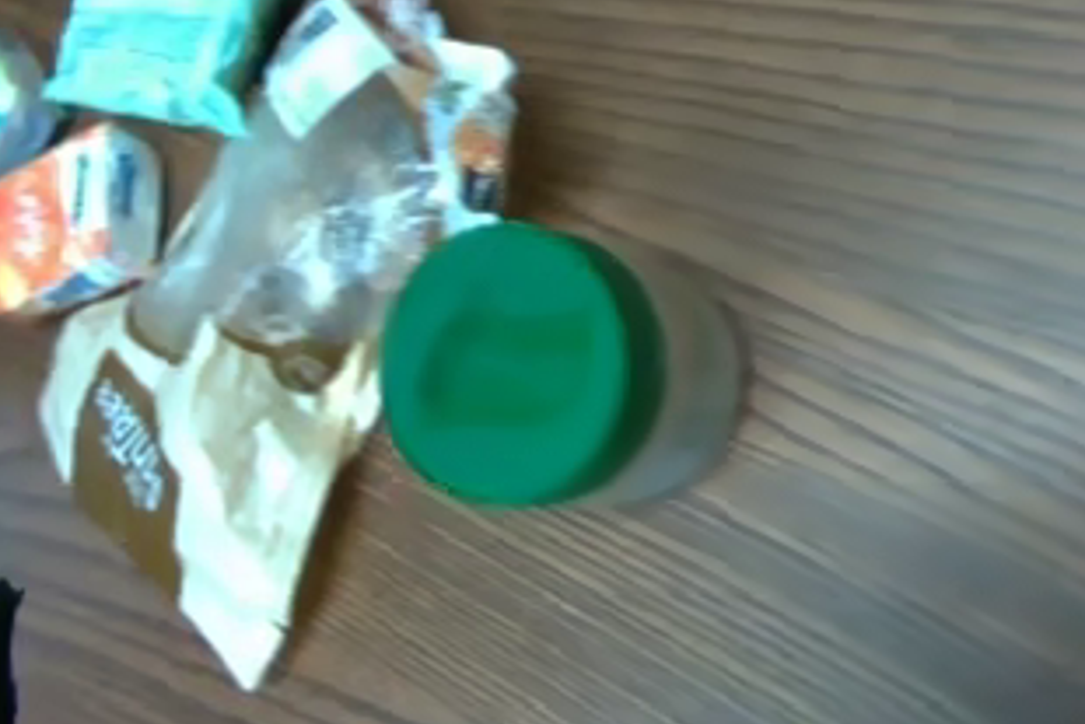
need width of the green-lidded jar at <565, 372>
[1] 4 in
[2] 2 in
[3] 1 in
[2] 2 in
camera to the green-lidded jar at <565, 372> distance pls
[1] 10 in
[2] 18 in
[1] 10 in
